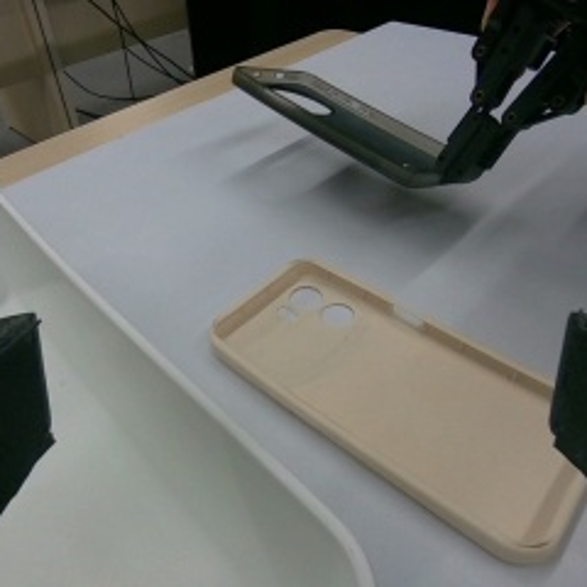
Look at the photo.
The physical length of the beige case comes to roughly 17cm.
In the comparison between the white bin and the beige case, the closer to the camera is the white bin.
